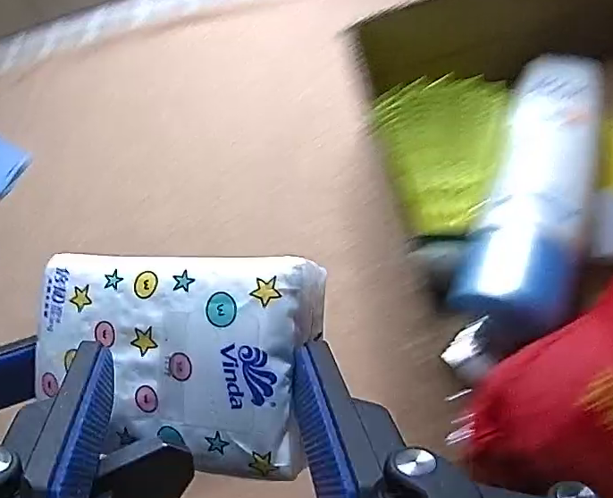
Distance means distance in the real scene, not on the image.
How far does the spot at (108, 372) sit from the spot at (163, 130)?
About 24.8 centimeters.
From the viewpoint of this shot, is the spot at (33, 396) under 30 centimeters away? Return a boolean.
True
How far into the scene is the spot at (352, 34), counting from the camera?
About 23.3 centimeters.
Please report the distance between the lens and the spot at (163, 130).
About 33.1 centimeters.
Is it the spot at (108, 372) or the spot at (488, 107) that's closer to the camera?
The spot at (108, 372).
